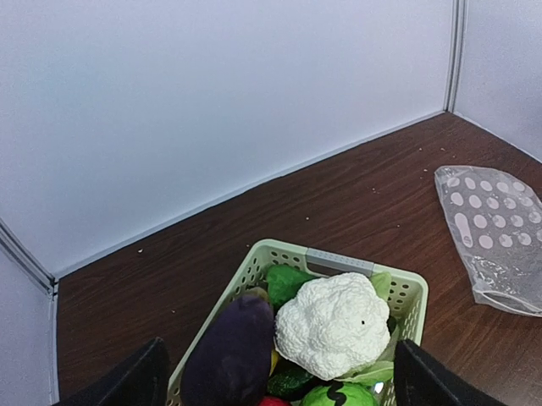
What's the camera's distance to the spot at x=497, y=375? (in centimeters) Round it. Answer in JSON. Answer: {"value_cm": 24}
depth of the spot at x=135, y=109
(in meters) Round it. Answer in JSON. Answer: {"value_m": 0.41}
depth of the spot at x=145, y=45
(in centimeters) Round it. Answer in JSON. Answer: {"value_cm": 36}
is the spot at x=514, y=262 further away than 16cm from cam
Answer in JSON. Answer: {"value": true}
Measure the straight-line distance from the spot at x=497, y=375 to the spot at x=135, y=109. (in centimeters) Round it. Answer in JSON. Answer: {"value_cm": 65}
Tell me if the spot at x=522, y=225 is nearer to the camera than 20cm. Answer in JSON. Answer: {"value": false}
